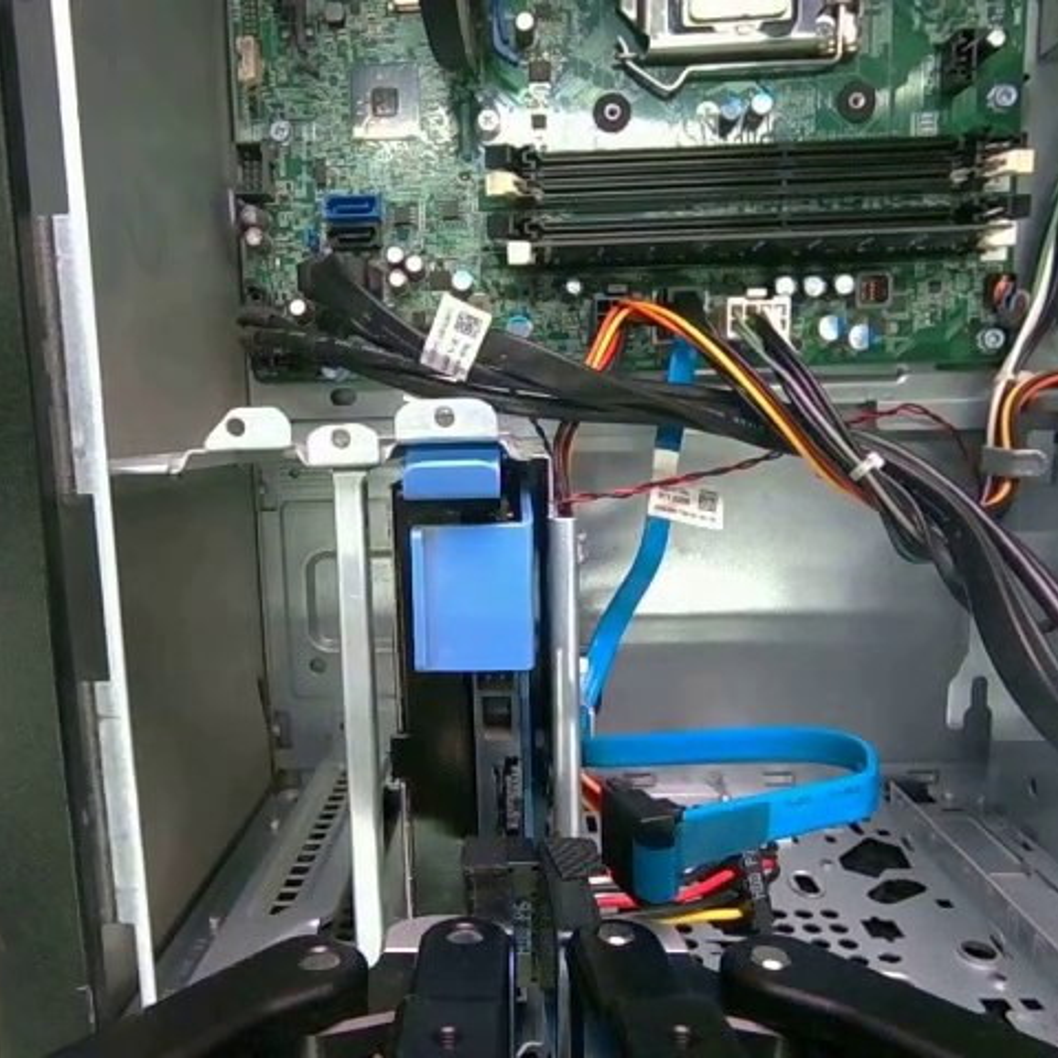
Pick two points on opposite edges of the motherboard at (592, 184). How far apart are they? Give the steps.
Actual size ~ 24.8 cm
Edge pixels: (236, 184), (1023, 184)
Size in pixels = 1023 - 236 = 787 px
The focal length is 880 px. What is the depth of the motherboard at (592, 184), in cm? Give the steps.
Distance = focal length * actual size / size in pixels = 880 * 24.8 / 787 = 27.7 cm
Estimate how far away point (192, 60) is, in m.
0.244
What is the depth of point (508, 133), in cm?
27.5
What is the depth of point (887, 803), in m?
0.299
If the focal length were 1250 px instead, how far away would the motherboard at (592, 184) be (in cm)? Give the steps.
Distance = focal length * actual size / size in pixels = 1250 * 24.8 / 787 = 39.4 cm
